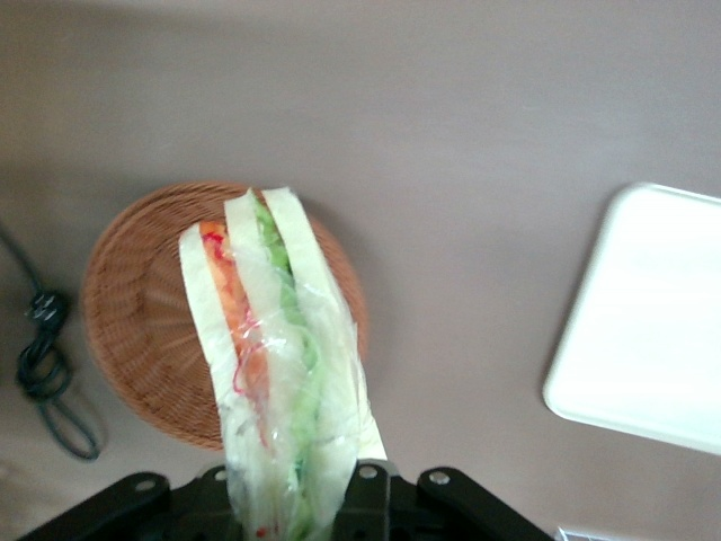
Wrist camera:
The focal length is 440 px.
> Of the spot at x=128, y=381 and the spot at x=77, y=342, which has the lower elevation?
the spot at x=77, y=342
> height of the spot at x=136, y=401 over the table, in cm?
approx. 5.4 cm
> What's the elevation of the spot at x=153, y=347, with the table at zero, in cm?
approx. 1.6 cm
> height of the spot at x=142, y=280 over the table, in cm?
approx. 1.5 cm
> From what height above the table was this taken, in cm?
approx. 45.7 cm
